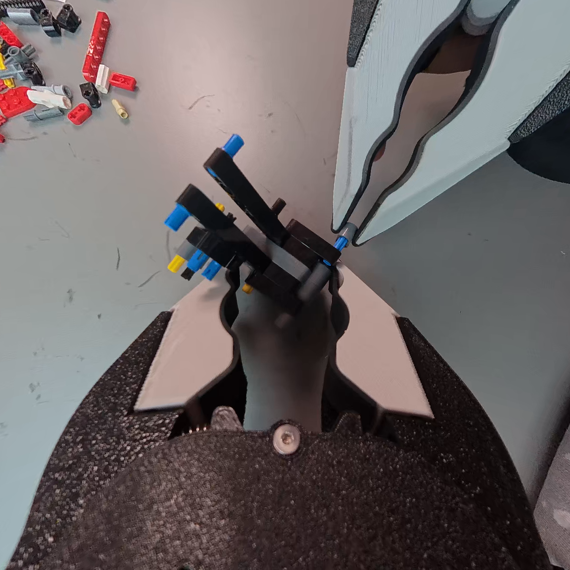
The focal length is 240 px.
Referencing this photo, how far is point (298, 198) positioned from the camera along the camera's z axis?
6.48 inches

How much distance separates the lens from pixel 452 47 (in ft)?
0.367

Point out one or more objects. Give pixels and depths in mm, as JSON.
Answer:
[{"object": "grey tabletop", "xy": [215, 77], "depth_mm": 176}]

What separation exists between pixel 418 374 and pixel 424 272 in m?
0.110

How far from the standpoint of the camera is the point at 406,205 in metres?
0.103

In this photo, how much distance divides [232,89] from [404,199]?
158mm

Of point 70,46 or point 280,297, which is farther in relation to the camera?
point 70,46

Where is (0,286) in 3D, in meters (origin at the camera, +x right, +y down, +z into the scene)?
(-0.178, 0.001, 0.150)

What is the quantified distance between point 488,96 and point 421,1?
0.037m

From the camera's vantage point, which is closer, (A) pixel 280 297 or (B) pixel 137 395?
(B) pixel 137 395

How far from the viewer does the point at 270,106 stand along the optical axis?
17.4 cm

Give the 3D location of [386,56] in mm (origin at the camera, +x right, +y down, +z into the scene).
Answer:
(36, -80, 84)

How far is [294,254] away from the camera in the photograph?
4.62 inches

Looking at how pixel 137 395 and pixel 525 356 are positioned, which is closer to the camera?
pixel 137 395

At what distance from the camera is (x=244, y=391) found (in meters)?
0.144

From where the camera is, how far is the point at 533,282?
0.159m

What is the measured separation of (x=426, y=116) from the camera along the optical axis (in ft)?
0.578

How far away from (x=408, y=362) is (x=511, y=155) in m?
0.197
